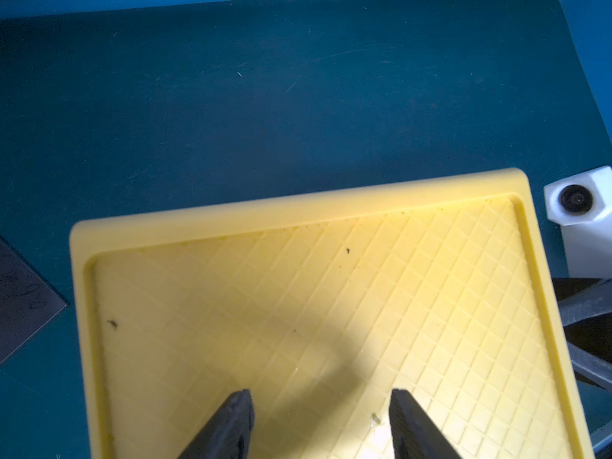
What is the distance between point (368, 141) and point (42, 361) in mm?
444

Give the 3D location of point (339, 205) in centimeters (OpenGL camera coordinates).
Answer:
(1.5, 1.0, -11.4)

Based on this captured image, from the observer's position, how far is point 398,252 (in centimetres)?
11.7

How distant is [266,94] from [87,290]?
12.50 inches

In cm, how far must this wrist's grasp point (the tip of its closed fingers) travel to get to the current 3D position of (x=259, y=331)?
3.2

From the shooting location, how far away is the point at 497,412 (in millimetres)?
110

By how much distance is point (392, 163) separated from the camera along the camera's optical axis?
36.3cm

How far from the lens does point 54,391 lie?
0.272 meters

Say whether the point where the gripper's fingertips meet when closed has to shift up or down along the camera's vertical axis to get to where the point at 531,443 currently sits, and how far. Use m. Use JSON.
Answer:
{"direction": "down", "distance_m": 0.039}

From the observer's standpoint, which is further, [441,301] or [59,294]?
[59,294]

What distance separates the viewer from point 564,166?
1.337 feet

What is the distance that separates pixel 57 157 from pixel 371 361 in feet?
1.273

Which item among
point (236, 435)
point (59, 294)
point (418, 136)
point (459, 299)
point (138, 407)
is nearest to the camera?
point (236, 435)

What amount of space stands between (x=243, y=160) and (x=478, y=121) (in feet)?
1.197

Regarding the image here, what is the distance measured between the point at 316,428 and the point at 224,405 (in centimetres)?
4.3

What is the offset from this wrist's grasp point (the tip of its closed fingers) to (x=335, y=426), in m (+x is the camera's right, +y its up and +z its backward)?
(0.006, -0.021, -0.009)

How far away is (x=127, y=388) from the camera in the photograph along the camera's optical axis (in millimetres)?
97

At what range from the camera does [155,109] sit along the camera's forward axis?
0.331 m

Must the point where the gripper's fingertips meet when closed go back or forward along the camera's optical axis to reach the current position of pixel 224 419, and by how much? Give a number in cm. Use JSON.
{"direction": "back", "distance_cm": 1.8}

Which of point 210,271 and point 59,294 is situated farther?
point 59,294

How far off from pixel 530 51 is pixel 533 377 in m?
0.550

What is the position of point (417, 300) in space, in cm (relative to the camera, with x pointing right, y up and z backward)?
(5.2, -3.1, -11.4)

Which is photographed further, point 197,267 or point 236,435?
point 197,267

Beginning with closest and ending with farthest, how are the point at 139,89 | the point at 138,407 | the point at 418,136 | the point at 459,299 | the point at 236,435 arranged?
the point at 236,435, the point at 138,407, the point at 459,299, the point at 139,89, the point at 418,136

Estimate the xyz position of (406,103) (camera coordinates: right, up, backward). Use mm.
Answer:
(151, 175, -381)

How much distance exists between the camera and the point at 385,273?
0.115 metres

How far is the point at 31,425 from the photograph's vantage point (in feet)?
0.869
